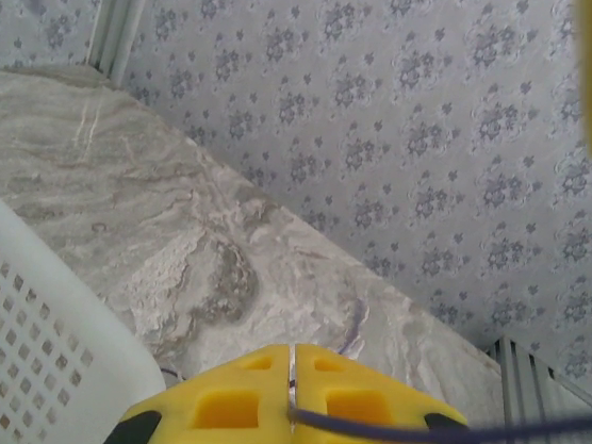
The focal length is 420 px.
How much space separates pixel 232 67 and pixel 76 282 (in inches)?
18.50

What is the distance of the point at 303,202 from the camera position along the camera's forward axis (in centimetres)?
63.0

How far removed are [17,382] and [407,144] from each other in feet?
1.575

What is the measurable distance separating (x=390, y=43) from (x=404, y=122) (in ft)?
0.327

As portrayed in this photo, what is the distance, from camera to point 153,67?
64.1 centimetres

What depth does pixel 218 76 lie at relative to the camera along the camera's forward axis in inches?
23.93

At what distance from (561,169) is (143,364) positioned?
19.94 inches

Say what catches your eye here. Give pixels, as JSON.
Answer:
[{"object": "purple cable", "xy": [451, 434]}]

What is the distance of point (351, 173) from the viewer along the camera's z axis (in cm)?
58.7

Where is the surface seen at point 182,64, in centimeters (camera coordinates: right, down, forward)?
(-17.2, -23.9, 62.1)

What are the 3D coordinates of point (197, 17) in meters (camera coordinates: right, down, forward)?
(-0.141, -0.293, 0.586)

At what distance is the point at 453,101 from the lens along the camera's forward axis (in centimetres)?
50.9

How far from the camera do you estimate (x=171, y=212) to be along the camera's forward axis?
441mm

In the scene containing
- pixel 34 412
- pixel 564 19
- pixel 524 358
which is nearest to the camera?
pixel 34 412

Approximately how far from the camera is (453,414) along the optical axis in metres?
0.065

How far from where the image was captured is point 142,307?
334mm

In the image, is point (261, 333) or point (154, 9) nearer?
point (261, 333)

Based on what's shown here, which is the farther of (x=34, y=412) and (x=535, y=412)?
(x=535, y=412)
